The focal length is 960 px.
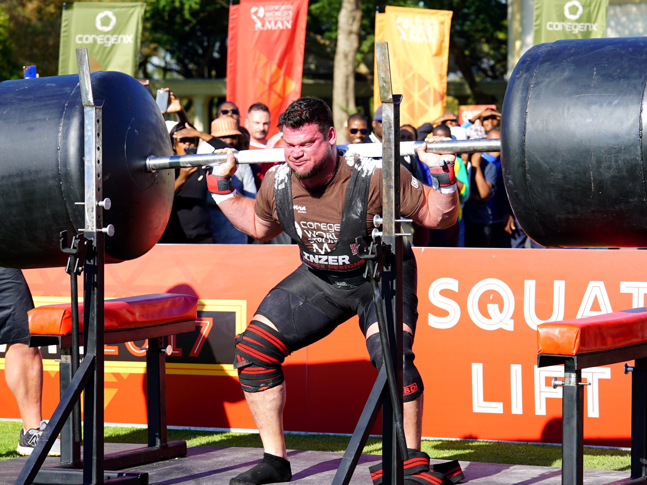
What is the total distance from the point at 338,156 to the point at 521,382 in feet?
6.35

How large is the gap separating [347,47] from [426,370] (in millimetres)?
13599

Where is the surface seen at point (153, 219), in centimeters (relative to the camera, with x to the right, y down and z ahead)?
(-75, -10, 426)

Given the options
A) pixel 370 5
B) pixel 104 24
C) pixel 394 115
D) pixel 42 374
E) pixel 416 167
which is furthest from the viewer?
pixel 370 5

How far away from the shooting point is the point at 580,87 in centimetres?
335

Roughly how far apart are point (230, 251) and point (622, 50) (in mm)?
3106

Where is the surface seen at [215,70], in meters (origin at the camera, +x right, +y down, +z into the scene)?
(-3.53, -5.67, 31.53)

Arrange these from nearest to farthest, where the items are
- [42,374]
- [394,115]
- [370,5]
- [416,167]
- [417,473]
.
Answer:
[394,115]
[417,473]
[42,374]
[416,167]
[370,5]

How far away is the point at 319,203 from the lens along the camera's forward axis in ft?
13.8

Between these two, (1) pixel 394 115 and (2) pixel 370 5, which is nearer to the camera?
(1) pixel 394 115

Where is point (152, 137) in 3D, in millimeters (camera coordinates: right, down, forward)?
(-754, -460, 4226)

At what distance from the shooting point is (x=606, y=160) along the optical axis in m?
3.29

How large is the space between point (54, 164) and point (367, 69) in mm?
24349

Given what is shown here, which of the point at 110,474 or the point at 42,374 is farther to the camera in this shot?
the point at 42,374

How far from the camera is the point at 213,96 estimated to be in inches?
1119

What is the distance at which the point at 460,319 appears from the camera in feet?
18.1

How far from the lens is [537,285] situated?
538cm

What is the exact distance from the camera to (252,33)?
12.4m

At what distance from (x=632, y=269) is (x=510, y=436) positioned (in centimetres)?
117

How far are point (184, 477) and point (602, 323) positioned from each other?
208 cm

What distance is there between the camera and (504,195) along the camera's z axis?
8458 millimetres

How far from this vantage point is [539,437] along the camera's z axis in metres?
5.38

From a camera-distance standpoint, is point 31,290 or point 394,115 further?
point 31,290
